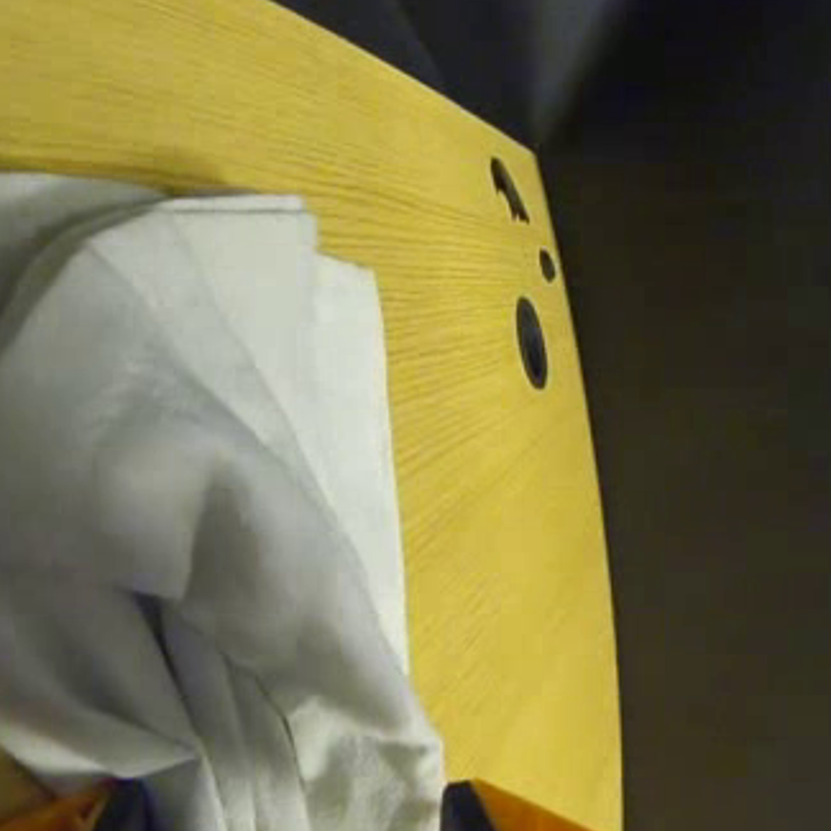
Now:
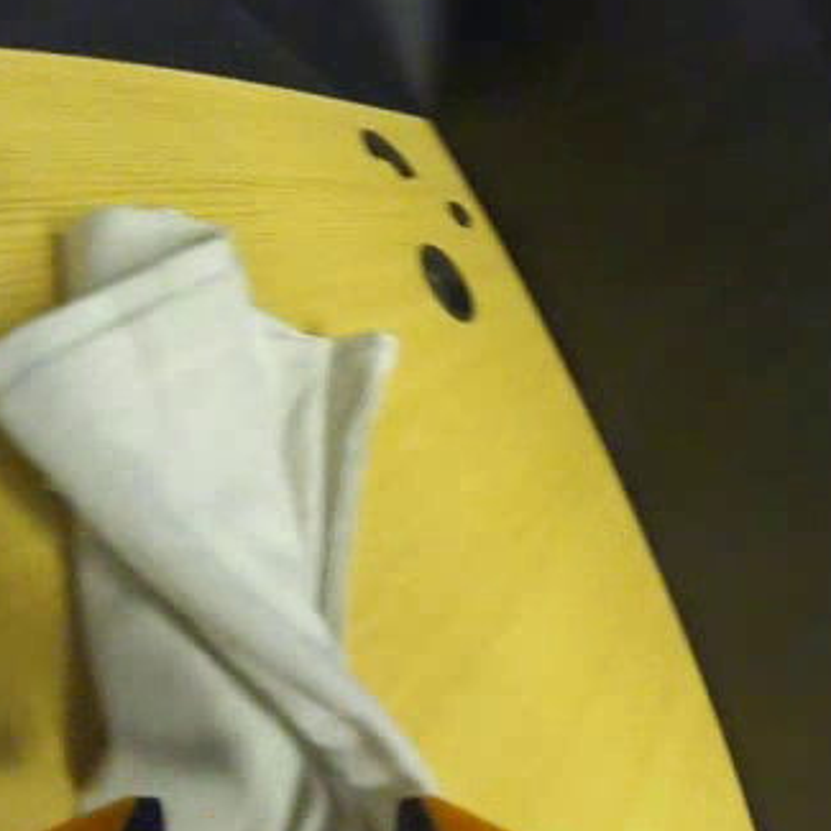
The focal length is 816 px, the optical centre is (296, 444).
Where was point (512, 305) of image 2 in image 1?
[568, 373]
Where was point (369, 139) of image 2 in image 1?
[494, 168]
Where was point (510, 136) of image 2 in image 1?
[616, 201]
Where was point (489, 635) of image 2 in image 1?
[495, 739]
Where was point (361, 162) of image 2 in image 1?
[486, 193]
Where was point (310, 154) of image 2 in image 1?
[448, 180]
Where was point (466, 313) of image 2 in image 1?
[541, 379]
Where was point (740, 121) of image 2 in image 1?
out of view
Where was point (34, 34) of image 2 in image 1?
out of view
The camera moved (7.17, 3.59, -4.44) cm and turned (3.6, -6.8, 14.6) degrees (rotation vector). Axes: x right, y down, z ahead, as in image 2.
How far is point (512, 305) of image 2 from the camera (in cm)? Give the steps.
Match in image 1: (568, 373)
Lens distortion: too large to triangulate
Estimated depth ≈ 52.1 cm
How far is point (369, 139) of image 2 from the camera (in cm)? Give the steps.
Match in image 1: (494, 168)
Lens distortion: too large to triangulate
Estimated depth ≈ 46.6 cm
